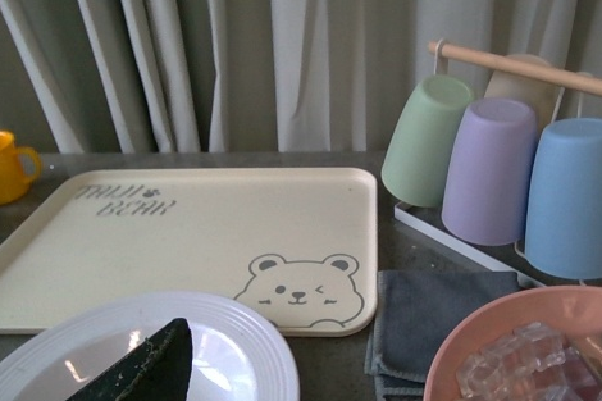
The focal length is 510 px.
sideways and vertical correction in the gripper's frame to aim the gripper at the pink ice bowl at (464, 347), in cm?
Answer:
right 5.0; down 13.8
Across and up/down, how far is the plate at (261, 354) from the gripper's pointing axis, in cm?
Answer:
left 7.8; down 18.8
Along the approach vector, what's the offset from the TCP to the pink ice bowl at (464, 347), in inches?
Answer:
5.5
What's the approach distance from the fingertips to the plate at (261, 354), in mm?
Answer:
184
